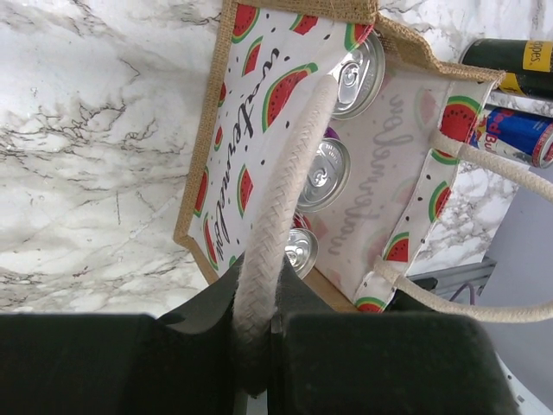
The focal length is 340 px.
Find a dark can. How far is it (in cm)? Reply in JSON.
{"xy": [527, 60], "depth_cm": 34.8}
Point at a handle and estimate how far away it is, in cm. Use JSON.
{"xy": [256, 291], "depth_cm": 7.6}
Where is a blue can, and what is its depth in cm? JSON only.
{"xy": [519, 136], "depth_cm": 35.3}
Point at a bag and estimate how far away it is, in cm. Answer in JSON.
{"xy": [271, 91], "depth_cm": 20.4}
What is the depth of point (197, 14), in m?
0.251
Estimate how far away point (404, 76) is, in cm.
26.7
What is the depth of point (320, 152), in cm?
22.0
